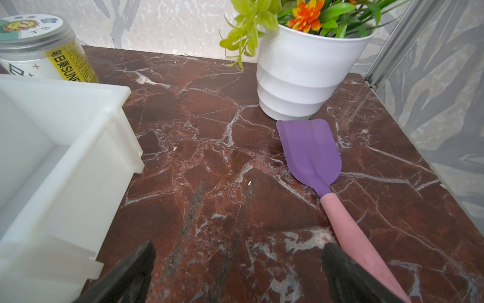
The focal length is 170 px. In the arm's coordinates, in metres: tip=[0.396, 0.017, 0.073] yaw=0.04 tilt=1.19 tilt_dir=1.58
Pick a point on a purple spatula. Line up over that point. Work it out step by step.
Purple spatula: at (313, 158)
Where the gripper would land: (232, 270)
Gap right in the picture ≈ 0.097 m
Gap up in the picture ≈ 0.109 m
Picture right, in the arm's axes = (cos(yaw), sin(yaw)) = (cos(0.04), sin(0.04)) = (0.999, 0.040)
Picture up, in the arm's axes = (-sin(yaw), cos(yaw)) = (-0.040, 0.999)
Move = gap right × picture right + gap up × picture up = 0.097 × (0.999, 0.040) + 0.109 × (-0.040, 0.999) = (0.093, 0.113) m
New position = tip + move = (0.396, 0.017) + (0.093, 0.113) = (0.489, 0.130) m
Distance to move = √(0.093² + 0.113²) = 0.146 m
Already lined up (within 0.02 m)? 0.146 ≥ 0.02, so no
